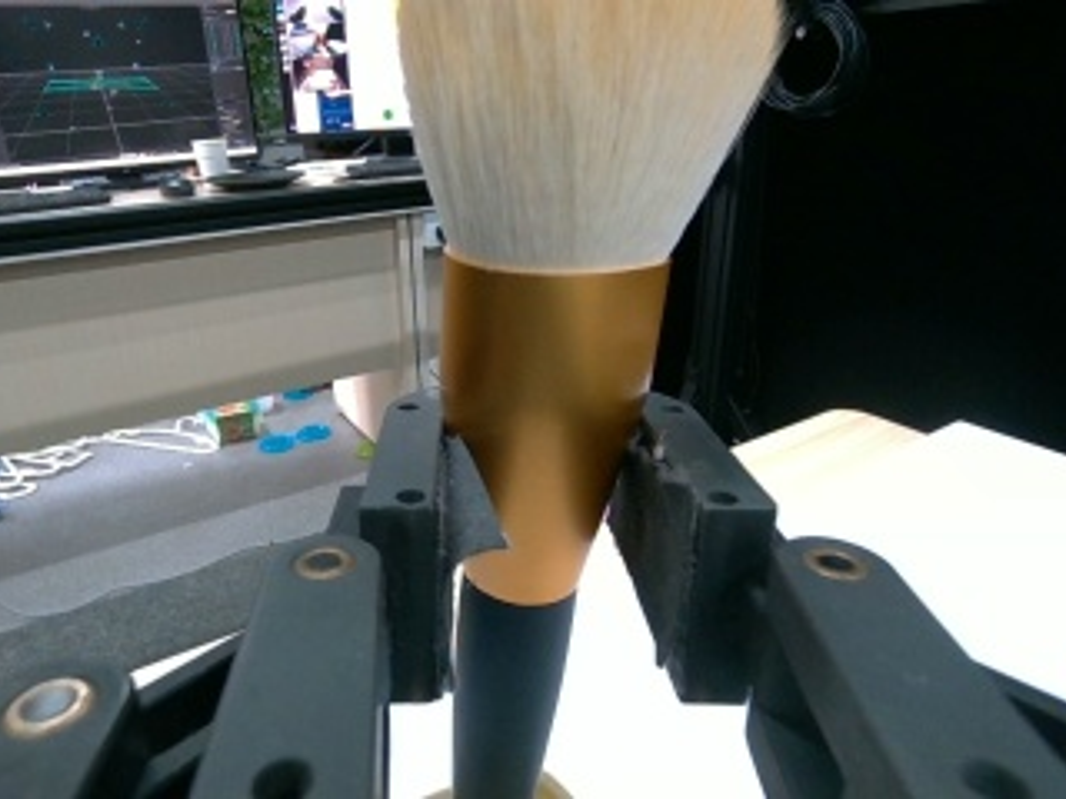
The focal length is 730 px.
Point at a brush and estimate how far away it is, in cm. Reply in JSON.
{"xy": [581, 98], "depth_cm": 7.4}
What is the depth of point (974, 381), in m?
1.109
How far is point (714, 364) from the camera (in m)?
1.438
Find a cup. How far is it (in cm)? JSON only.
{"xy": [208, 148], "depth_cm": 151.3}
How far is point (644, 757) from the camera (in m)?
0.302
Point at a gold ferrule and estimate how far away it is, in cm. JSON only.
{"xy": [547, 331], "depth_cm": 8.6}
